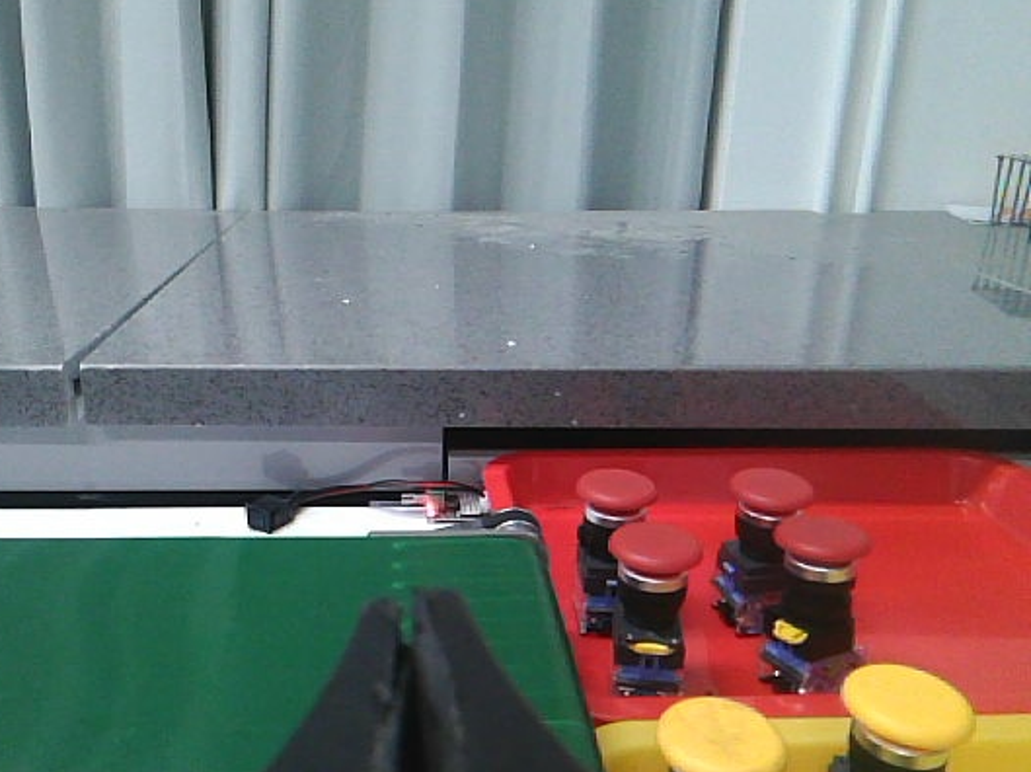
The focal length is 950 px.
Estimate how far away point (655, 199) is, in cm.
116.1
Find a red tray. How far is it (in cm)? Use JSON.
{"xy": [942, 607], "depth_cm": 49.7}
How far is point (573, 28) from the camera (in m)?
1.09
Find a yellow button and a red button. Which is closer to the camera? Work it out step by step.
Yellow button: pixel (716, 741), depth ≈ 28.5 cm
Red button: pixel (655, 548), depth ≈ 40.0 cm
Compare the depths: 28.5 < 40.0
Closer to the camera: yellow button
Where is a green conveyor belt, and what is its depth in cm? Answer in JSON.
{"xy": [45, 659], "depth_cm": 34.3}
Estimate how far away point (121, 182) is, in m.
1.17
